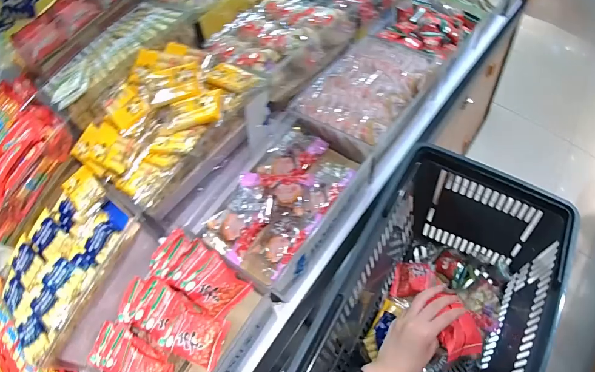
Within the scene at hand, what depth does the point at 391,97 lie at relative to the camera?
733 mm

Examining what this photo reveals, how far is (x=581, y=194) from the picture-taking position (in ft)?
4.86

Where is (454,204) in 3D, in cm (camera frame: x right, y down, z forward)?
(30.0, 3.2, 67.0)

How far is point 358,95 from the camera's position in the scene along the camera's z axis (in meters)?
0.73

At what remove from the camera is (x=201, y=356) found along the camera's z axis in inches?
20.11

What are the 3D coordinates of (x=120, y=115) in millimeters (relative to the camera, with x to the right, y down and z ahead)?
(-295, -121, 558)

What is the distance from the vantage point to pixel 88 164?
1.850 ft

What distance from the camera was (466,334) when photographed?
0.41 meters

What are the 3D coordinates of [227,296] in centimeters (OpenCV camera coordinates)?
(-11.4, 16.7, 56.0)

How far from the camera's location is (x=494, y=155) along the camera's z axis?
5.022 feet

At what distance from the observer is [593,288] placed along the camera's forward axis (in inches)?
45.88

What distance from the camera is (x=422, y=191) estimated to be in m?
0.68
